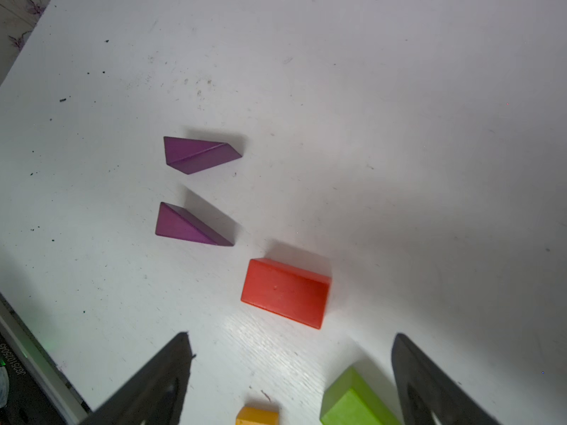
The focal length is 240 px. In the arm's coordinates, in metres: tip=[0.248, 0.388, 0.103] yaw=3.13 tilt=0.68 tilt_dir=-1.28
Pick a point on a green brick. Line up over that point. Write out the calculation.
Green brick: pixel (351, 404)
Going straight down, the gripper lands at: (310, 312)
Gap right in the image ≈ 0.024 m
Gap up in the image ≈ -0.050 m
Image right, in the arm's axes = (cos(yaw), sin(yaw)) = (cos(3.13), sin(3.13)) = (-1.000, 0.012)
Image up, in the arm's axes = (-sin(yaw), cos(yaw)) = (-0.012, -1.000)
Move = gap right × image right + gap up × image up = 0.024 × (-1.000, 0.012) + (-0.050) × (-0.012, -1.000) = (-0.023, 0.050) m
New position = tip + move = (0.248, 0.388) + (-0.023, 0.050) = (0.225, 0.438) m
Distance to move = √((-0.023)² + 0.050²) = 0.055 m
Already lined up (within 0.02 m)? 0.055 ≥ 0.02, so no
